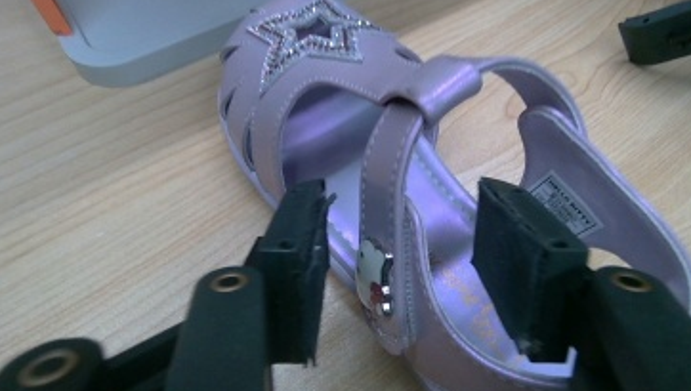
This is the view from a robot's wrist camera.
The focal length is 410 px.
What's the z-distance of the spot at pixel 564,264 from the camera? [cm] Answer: Approx. 6.7 cm.
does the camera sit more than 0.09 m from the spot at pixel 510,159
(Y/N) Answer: Y.
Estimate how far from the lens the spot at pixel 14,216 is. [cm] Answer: Approx. 15.1 cm.
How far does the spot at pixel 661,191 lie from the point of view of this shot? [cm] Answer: Approx. 15.7 cm.
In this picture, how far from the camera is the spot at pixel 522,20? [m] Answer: Approx. 0.207 m.
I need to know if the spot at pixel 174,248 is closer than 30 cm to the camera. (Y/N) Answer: Y.
